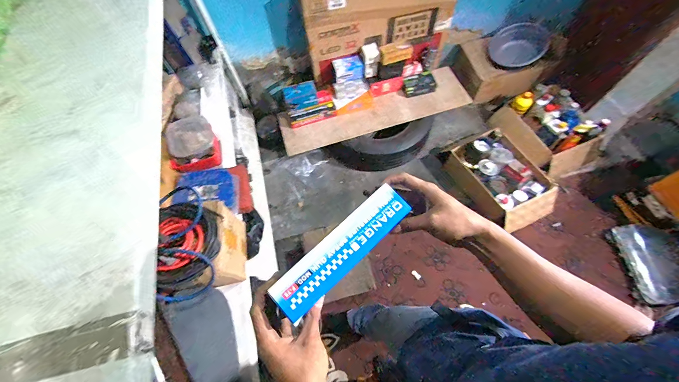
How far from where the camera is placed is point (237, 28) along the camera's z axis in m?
1.425

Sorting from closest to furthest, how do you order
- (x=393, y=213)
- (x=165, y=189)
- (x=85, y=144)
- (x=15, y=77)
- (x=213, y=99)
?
(x=393, y=213)
(x=85, y=144)
(x=15, y=77)
(x=165, y=189)
(x=213, y=99)

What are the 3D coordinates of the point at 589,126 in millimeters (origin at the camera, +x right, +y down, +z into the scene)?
(1269, -329, 1454)

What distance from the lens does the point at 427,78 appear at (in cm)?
162.4

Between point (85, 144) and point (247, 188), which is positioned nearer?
point (85, 144)

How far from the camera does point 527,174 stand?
4.689 feet

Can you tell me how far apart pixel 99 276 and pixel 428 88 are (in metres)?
1.660

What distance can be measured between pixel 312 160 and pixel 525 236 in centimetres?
122.8

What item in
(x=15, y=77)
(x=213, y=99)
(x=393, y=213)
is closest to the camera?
(x=393, y=213)

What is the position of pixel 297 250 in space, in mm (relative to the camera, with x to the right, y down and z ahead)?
(-207, 293, 1423)

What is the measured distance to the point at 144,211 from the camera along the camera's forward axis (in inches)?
21.23

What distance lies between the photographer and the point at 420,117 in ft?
5.583

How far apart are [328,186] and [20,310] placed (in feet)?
4.381

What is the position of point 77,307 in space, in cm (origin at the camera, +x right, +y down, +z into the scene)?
(-40.2, 17.9, 44.0)

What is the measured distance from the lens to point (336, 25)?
53.24 inches

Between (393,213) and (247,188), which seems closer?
(393,213)

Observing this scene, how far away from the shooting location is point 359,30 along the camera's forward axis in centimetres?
139.9

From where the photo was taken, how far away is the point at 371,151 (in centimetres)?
164.9

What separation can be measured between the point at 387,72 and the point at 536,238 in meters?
1.177

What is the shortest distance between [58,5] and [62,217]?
775 mm

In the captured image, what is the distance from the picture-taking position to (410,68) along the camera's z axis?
5.188 feet

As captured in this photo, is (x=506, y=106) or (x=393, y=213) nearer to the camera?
(x=393, y=213)

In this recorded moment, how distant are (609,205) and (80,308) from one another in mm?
2017
